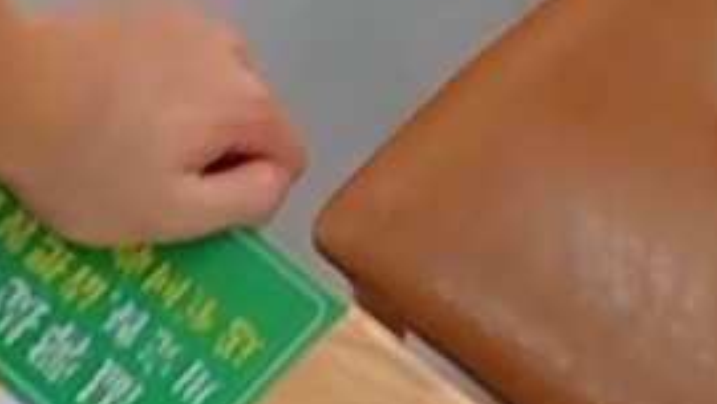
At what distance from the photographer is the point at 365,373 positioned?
0.522 meters

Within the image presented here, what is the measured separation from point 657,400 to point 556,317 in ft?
0.238

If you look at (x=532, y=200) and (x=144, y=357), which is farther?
(x=532, y=200)

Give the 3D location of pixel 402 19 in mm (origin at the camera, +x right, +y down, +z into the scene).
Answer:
(47, -194, 1657)

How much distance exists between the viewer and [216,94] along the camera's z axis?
54.1 centimetres

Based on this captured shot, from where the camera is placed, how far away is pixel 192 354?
52.9cm

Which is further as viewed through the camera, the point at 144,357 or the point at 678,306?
the point at 678,306

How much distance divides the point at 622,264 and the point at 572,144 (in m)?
0.079

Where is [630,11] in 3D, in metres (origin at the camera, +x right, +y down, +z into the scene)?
(0.164, -0.115, 0.933)

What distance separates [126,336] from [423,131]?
1.305ft

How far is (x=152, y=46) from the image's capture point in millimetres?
539

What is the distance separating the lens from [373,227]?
0.897m

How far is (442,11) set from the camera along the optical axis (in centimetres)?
163.8

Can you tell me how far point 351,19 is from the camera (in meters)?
1.674

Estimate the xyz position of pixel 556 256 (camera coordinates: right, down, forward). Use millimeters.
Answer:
(112, 31, 871)

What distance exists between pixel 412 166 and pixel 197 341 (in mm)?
379

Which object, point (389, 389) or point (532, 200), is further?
point (532, 200)

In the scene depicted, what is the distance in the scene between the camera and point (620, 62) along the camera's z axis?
36.09 inches

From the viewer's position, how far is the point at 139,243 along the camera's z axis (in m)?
0.542

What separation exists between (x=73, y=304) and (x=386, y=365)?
0.111 m

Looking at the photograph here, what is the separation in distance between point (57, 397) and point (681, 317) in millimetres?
429
